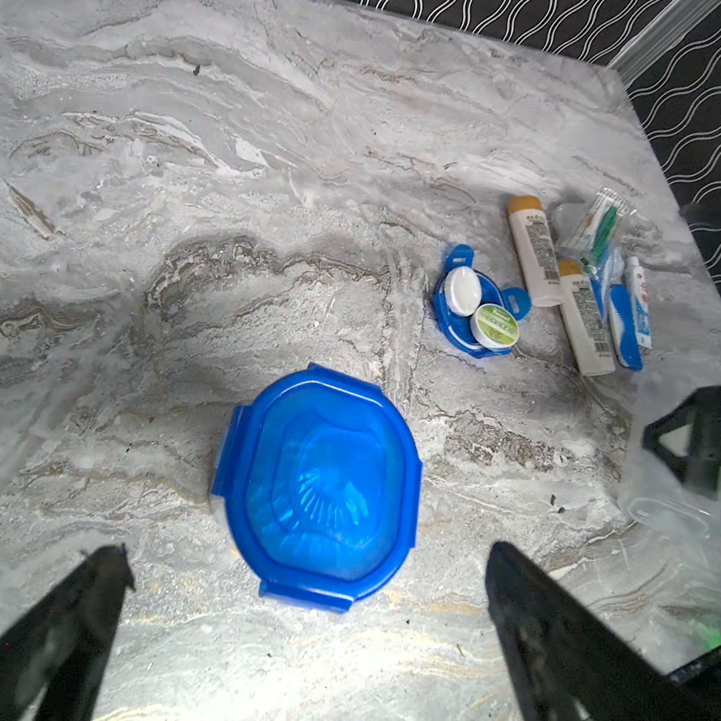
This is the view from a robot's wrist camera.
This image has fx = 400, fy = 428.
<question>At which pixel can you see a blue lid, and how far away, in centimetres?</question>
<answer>(320, 480), 15.9cm</answer>
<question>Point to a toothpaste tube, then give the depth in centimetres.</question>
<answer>(638, 306), 48.1cm</answer>
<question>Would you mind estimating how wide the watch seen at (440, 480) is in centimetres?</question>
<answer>Watch not visible.</answer>
